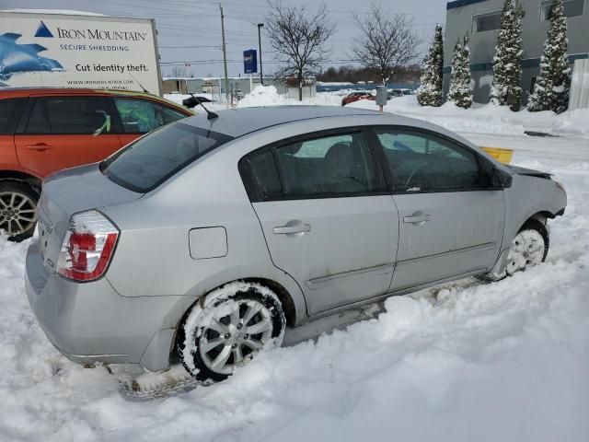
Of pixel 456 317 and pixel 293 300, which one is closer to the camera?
pixel 293 300

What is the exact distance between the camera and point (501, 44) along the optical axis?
72.7 feet

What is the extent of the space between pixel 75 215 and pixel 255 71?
61.1 feet

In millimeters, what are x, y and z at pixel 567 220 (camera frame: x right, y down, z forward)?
(3454, -6, 5773)

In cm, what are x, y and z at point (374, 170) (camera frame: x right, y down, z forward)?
(54, -34, 308)

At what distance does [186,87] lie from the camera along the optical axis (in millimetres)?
50875

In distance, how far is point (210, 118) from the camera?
329 cm

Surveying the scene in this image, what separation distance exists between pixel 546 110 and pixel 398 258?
20961 millimetres

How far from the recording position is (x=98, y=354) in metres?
2.39

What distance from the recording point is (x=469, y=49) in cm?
2641

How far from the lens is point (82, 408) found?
246 centimetres

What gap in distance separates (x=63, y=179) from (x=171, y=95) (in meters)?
36.2

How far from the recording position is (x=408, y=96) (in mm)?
32875

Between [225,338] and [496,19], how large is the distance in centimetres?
2768

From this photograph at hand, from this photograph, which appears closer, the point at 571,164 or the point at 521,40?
the point at 571,164

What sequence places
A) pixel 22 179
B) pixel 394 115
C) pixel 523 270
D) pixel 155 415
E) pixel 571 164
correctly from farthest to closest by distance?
1. pixel 571 164
2. pixel 22 179
3. pixel 523 270
4. pixel 394 115
5. pixel 155 415

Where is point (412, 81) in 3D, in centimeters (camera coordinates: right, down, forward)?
(1458, -1719, 5622)

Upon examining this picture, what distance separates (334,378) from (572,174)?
805cm

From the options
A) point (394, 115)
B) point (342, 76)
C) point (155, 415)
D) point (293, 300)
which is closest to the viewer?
point (155, 415)

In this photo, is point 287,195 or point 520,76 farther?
point 520,76

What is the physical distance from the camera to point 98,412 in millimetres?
2428

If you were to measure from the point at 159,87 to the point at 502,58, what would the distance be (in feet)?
56.6

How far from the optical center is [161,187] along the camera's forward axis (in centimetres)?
252
